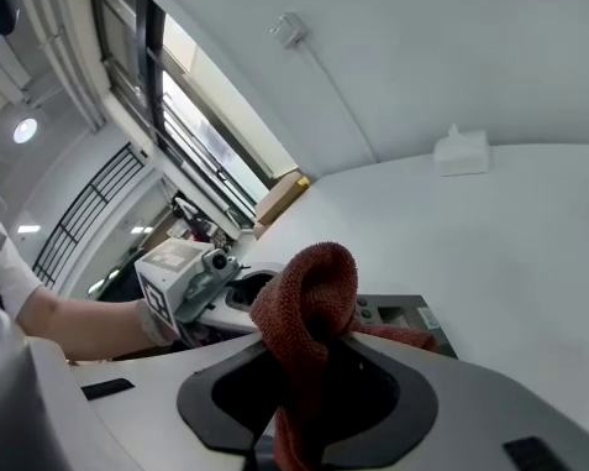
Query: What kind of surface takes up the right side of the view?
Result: A plain white tabletop
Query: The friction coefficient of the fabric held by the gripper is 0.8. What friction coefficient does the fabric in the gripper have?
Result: The fabric in the gripper has a friction coefficient of 0.8.
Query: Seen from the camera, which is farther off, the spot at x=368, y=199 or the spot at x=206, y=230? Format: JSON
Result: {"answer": "spot at x=206, y=230"}
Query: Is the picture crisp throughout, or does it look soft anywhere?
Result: It looks rather soft overall, with blurry areas near the bottom edges.
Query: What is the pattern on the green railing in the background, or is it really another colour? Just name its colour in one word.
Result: Black
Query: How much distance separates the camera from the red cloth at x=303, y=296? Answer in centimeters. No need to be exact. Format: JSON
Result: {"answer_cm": 8}
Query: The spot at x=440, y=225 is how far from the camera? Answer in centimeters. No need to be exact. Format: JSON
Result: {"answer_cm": 25}
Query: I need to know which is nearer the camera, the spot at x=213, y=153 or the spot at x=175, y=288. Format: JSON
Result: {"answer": "spot at x=175, y=288"}
